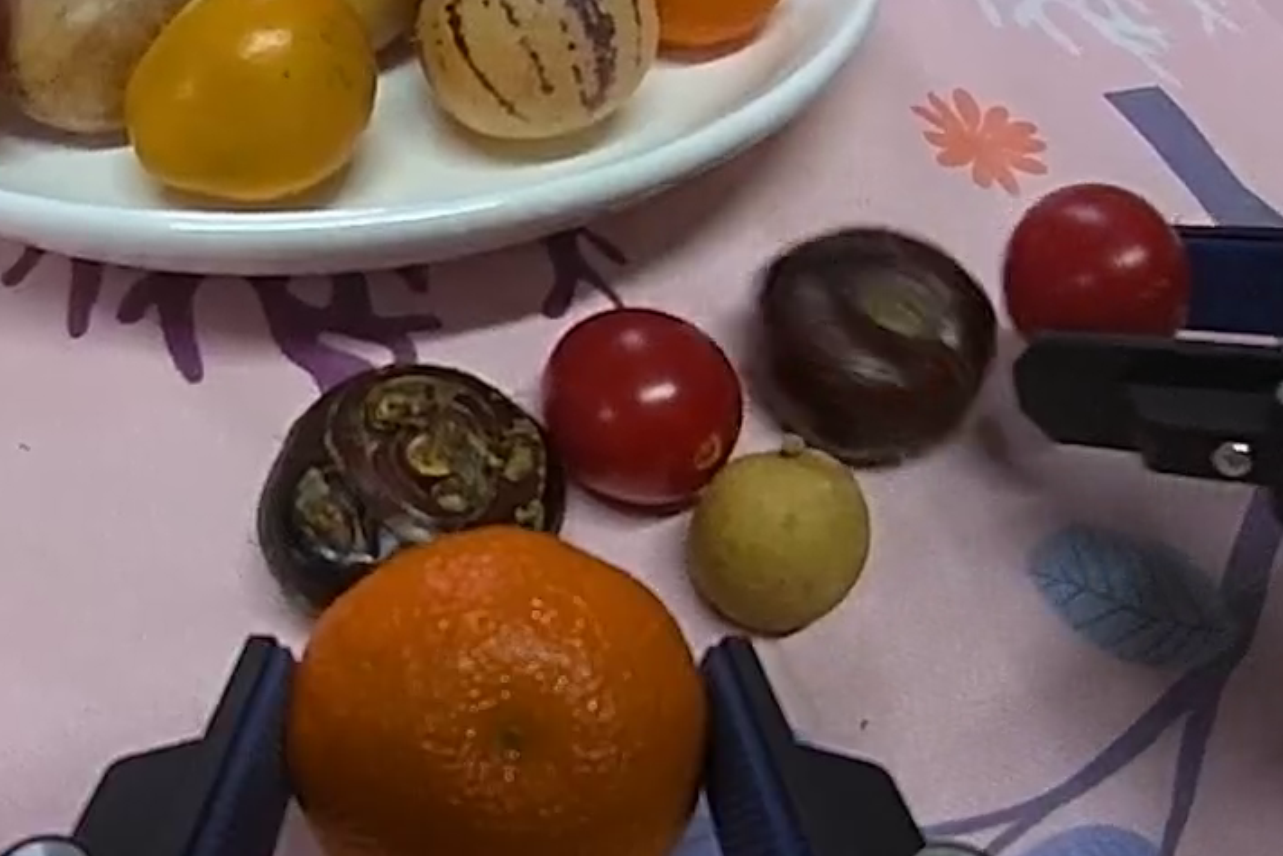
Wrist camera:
Does moving the dark chestnut to the image centre require decreasing its x-coordinate? Answer: Yes.
After mirroring the image left-to-right, would the red tomato @ 639,407 sit to the right or left of the dark chestnut? Answer: Right.
If this photo were flipped upside down, would the dark chestnut appear above the orange mandarin @ 497,734? Answer: No.
If this picture were rotated 90 degrees clockwise, which of the orange mandarin @ 497,734 or the dark chestnut would be further left? Answer: The orange mandarin.
